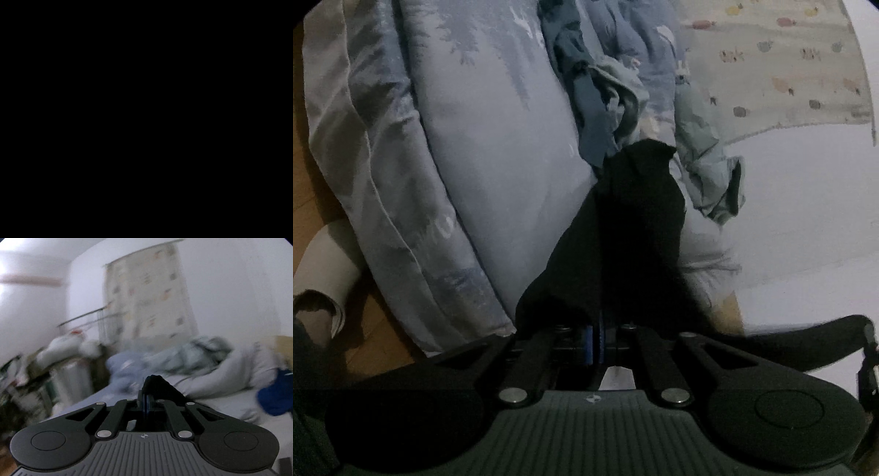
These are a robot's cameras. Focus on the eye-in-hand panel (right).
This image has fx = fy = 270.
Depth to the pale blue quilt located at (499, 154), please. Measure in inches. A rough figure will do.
8 inches

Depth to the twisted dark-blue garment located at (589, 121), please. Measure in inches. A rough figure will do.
14 inches

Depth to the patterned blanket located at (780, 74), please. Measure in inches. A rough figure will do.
41 inches

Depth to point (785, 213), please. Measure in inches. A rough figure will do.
55 inches

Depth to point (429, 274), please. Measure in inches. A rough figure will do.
8 inches

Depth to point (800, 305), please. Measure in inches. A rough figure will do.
52 inches

